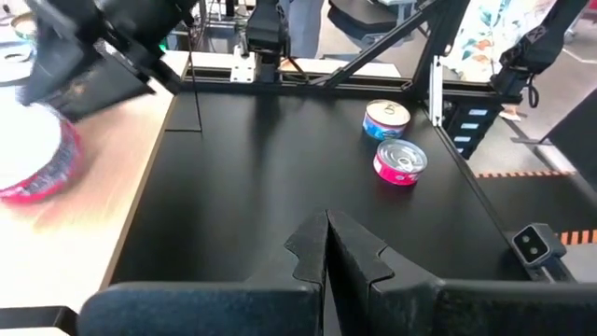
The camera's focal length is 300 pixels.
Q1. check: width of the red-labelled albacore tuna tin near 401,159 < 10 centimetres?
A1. yep

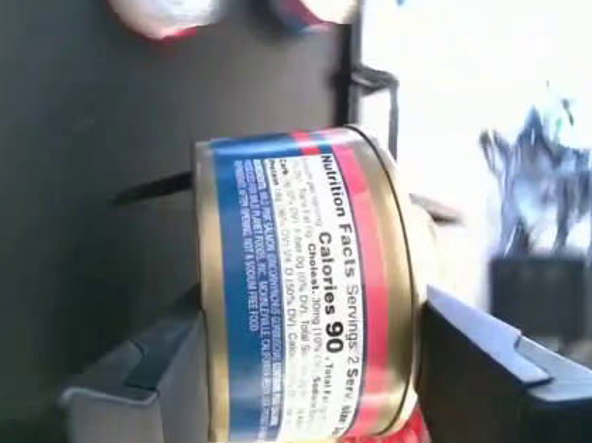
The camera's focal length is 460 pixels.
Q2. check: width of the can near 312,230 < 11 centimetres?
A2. yep

